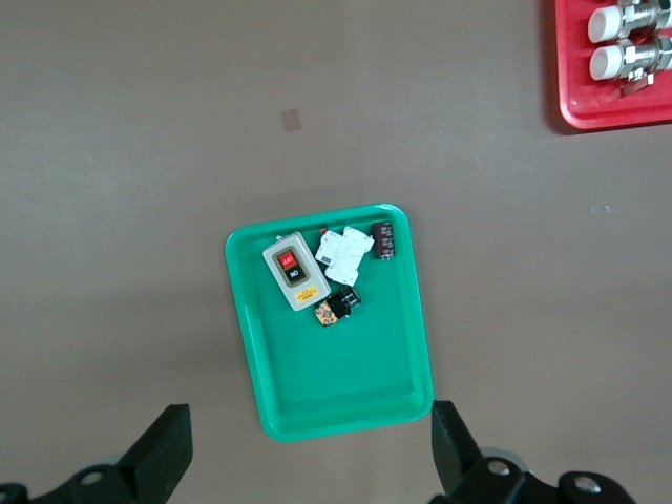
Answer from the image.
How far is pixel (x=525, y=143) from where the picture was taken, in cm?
58.6cm.
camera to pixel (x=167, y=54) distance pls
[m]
0.560m.
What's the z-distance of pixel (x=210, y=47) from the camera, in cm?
56.0cm.
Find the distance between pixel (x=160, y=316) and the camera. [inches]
24.1in.
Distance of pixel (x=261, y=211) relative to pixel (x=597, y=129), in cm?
50.2cm.
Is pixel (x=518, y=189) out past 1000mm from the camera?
No.
